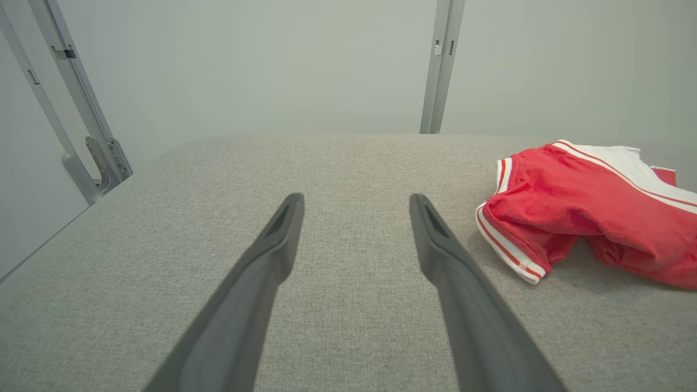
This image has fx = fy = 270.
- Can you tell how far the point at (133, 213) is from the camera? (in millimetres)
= 304
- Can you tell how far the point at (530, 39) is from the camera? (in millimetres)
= 688
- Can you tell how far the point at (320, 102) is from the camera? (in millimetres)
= 779
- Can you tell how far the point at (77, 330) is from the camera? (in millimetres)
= 190
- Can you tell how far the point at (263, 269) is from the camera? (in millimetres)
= 72
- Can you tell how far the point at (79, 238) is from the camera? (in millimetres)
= 276
